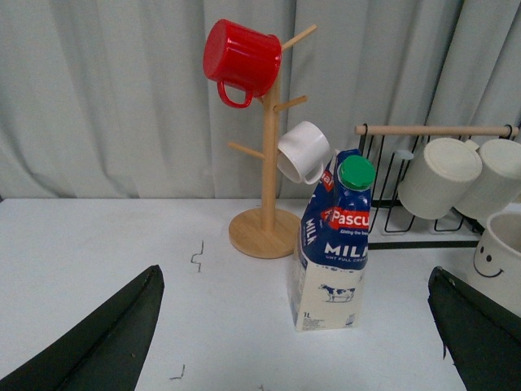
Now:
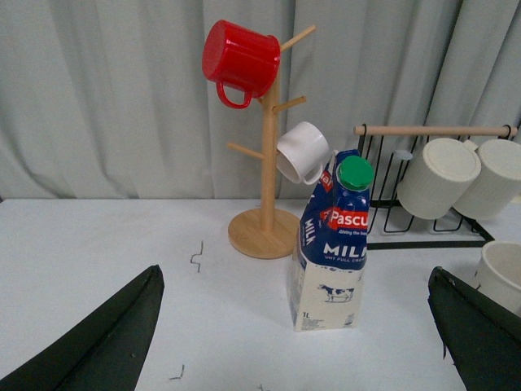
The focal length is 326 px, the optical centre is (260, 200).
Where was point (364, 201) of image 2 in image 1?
[365, 201]
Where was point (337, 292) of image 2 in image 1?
[338, 291]
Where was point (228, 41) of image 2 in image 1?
[229, 41]
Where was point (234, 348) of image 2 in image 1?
[234, 348]
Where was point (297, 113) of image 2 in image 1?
[298, 113]
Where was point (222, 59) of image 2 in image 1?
[223, 58]
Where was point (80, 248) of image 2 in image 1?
[81, 248]
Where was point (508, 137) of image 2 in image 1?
[509, 137]
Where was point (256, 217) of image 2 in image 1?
[257, 217]
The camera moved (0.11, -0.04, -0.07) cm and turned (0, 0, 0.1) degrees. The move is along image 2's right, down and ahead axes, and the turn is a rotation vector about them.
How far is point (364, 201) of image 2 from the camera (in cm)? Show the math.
Match in image 1: (365, 201)
Lens distortion: small
Corrected for the turn = (365, 201) rotated by (0, 0, -0.1) degrees = (365, 201)
Parallax in x = 365 - 364 = 1 px, too small to triangulate
Depth by eye: about 28.8 cm
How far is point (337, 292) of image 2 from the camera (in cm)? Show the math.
Match in image 1: (338, 291)
Lens distortion: small
Corrected for the turn = (338, 291) rotated by (0, 0, -0.1) degrees = (338, 291)
Parallax in x = 338 - 337 = 1 px, too small to triangulate
Depth by eye: about 33.6 cm
